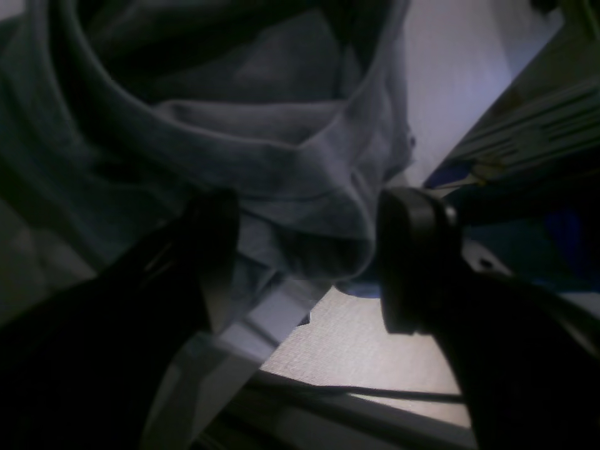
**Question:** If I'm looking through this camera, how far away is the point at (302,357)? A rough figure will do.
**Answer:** 107 centimeters

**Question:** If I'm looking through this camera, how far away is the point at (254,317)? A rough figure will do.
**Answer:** 19 centimeters

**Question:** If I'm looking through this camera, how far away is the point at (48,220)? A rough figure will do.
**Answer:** 15 centimeters

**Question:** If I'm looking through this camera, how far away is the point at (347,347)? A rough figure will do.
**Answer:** 118 centimeters

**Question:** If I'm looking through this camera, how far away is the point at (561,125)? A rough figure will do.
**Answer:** 81 centimeters

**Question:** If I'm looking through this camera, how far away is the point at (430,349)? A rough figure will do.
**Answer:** 141 centimeters

